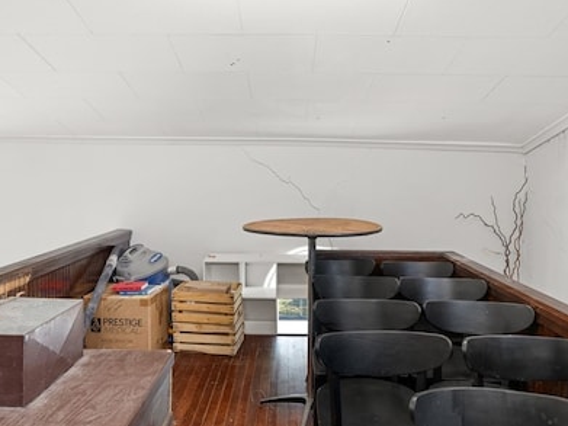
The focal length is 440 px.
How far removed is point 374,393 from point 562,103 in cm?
295

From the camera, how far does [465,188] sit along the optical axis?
4.75m

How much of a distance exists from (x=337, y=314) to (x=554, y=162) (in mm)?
3283

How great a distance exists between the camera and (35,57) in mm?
2912

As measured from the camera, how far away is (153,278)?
13.7 feet

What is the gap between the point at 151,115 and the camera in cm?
399

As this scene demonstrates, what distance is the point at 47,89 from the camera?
11.2 feet

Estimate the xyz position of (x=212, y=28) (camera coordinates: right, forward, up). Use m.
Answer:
(-0.43, 2.57, 1.11)

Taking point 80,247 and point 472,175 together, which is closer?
point 80,247

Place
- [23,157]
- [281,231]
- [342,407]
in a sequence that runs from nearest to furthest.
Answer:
[342,407] < [281,231] < [23,157]

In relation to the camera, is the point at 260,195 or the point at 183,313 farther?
the point at 260,195

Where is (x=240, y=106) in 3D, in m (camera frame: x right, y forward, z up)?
(-0.38, 3.75, 0.92)

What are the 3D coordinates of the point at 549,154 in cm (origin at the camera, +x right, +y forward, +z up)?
(257, 427, 57)

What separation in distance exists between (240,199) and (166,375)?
10.1ft

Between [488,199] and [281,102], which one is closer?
[281,102]

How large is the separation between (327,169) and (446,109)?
4.67 feet

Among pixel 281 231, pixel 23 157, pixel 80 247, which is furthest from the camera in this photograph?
pixel 23 157

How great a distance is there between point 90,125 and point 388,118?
287 cm

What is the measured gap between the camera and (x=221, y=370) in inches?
136

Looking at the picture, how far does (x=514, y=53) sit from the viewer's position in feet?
9.26

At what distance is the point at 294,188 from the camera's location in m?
4.74

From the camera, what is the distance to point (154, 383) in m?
1.56

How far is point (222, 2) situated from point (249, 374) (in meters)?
2.57
